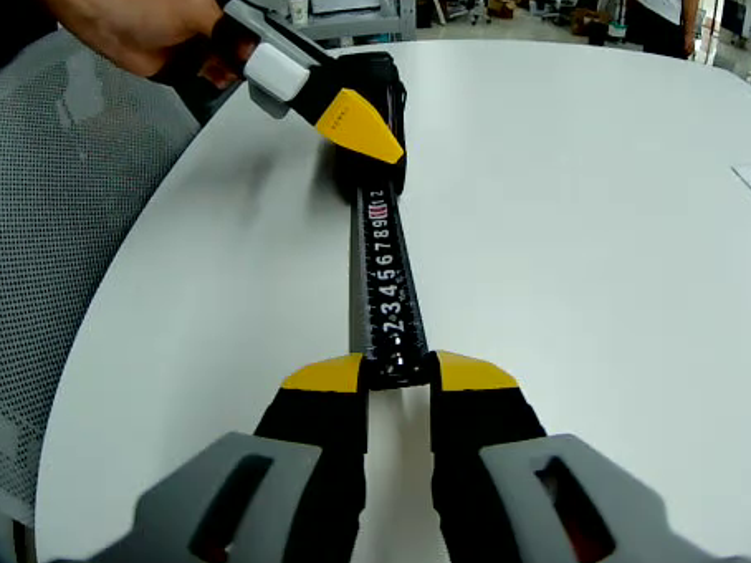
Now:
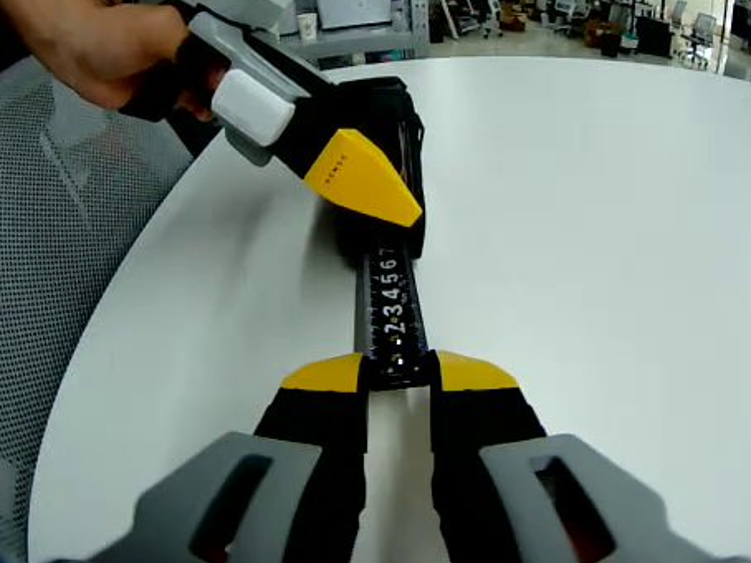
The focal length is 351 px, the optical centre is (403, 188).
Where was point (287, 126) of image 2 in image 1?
[303, 86]
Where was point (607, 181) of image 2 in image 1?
[569, 144]
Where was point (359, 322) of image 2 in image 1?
[353, 245]
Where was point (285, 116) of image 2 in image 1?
[302, 79]
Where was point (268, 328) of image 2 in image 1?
[277, 254]
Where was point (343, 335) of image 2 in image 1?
[340, 255]
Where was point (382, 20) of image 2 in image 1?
[371, 5]
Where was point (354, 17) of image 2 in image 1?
[344, 2]
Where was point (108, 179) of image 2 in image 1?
[124, 144]
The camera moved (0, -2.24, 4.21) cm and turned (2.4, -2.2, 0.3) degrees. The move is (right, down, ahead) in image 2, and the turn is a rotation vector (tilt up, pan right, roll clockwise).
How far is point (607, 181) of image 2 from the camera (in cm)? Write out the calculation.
Same point in image 1: (569, 144)
Lens distortion: too large to triangulate
Estimated depth ≈ 24.2 cm
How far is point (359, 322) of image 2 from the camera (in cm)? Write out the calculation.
Same point in image 1: (353, 245)
Lens distortion: too large to triangulate
Estimated depth ≈ 16.0 cm
